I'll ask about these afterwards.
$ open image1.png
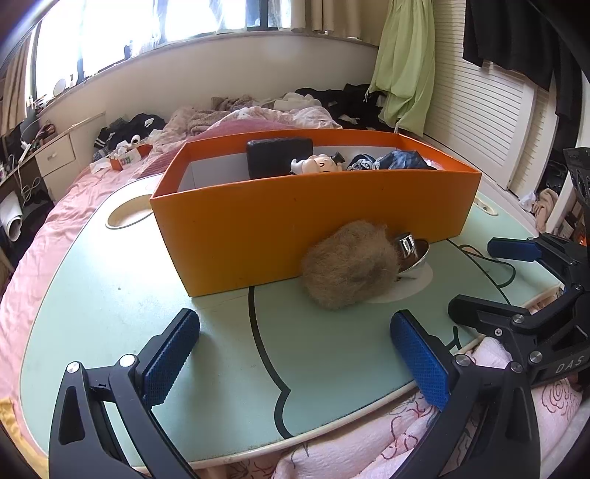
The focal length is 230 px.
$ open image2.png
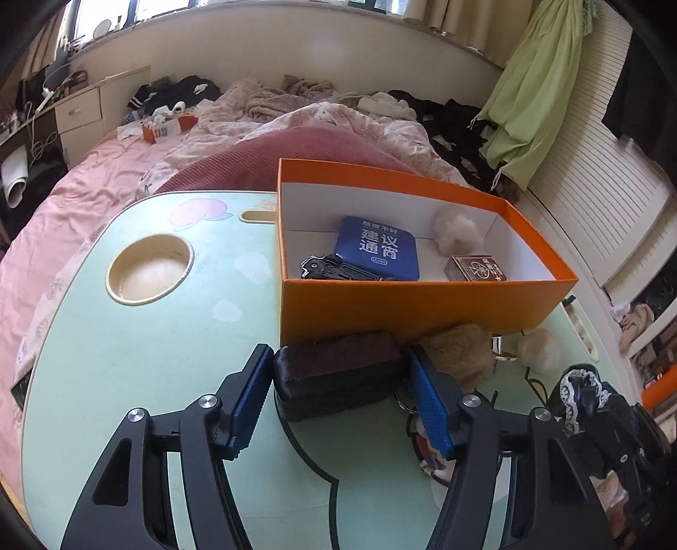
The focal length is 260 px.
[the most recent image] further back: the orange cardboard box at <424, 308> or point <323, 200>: point <323, 200>
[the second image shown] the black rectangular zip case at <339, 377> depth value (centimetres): 9.8
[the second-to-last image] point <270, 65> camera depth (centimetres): 98.5
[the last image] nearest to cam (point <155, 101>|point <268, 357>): point <268, 357>
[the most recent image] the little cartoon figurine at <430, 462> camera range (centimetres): 11.0
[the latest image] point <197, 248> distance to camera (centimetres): 18.5
